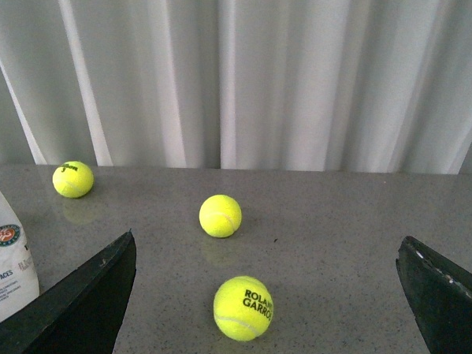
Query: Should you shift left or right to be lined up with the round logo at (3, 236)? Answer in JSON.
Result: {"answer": "left"}
